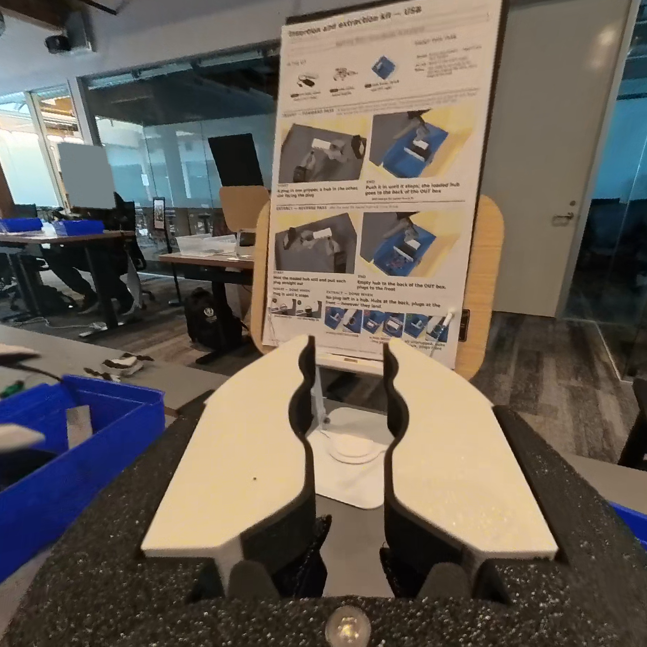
Pixel (502, 517): more than 0.5 feet from the lens or not?
=> nope
In this picture, how far from the camera is pixel (87, 335)? I need it in feet. Roughly is fine.
=> 11 feet
Give me the depth of pixel (643, 284). I need it in feet. Roughly is fine.
=> 10 feet
I'd like the distance from the camera to pixel (497, 337). I need it in feet. Roughly is fine.
=> 10 feet
How far is it from pixel (124, 238) over to pixel (497, 337)? I need it in feet. Roughly is fine.
=> 11 feet
what depth is pixel (58, 46) at
I need it in feet. Roughly is fine.
=> 17 feet
Compute the depth of pixel (124, 238) in camera coordinates. I need it in feet. Roughly is fine.
=> 12 feet
